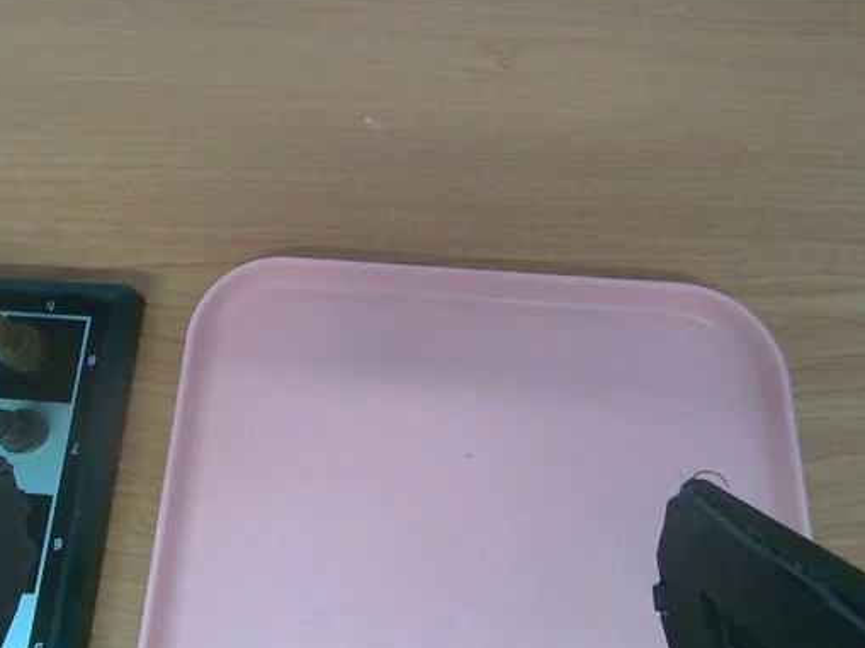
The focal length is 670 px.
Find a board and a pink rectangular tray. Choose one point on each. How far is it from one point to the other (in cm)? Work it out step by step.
Board: pixel (89, 322), depth ≈ 25.0 cm
Pink rectangular tray: pixel (429, 461), depth ≈ 24.4 cm
Gap across the image ≈ 13.7 cm
Depth gap = 25.0 - 24.4 = 0.6 cm
Total distance = √(gap across the image² + depth gap²) = √(13.7² + 0.6²) = 13.7 cm
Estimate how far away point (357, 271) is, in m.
0.27
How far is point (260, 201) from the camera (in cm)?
28.2
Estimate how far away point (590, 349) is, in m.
0.26
